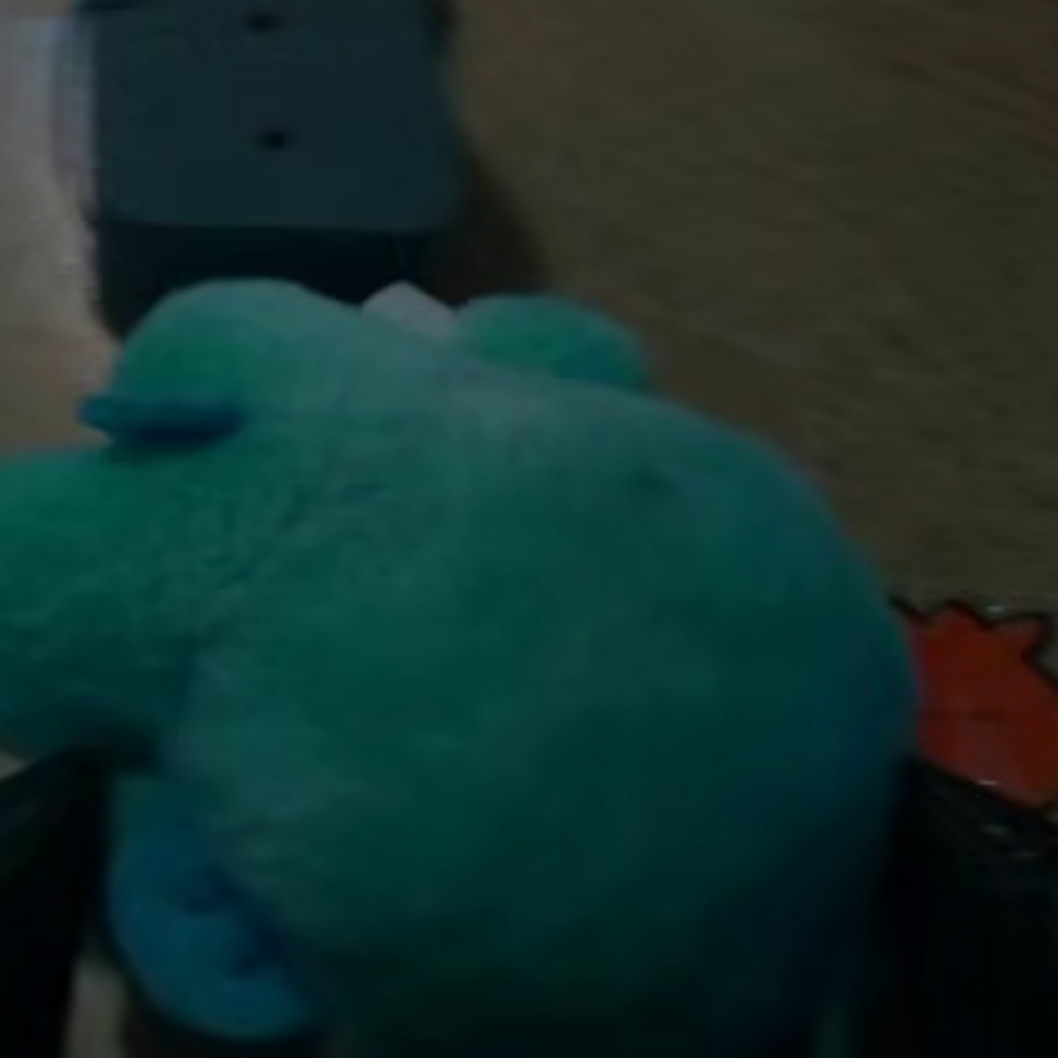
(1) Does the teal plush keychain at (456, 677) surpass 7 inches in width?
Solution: No
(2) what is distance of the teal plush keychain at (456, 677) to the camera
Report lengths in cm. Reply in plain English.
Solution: The teal plush keychain at (456, 677) is at a depth of 9.0 centimetres.
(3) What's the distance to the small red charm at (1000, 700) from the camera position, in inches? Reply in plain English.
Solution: The range from the camera to the small red charm at (1000, 700) is 5.4 inches.
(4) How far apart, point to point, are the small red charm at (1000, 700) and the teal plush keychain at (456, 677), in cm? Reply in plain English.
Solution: The small red charm at (1000, 700) and the teal plush keychain at (456, 677) are 7.5 centimetres apart.
